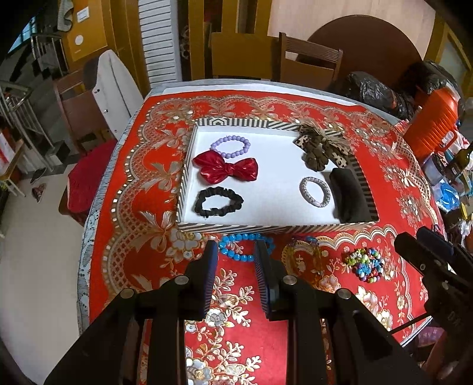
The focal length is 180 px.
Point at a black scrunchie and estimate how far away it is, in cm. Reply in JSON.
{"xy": [210, 191], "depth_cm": 28.3}
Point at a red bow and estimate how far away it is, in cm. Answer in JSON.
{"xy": [214, 170], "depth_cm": 29.2}
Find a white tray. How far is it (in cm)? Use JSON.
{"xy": [275, 206], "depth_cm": 28.8}
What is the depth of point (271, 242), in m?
0.256
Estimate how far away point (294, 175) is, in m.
0.323
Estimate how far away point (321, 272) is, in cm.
23.7
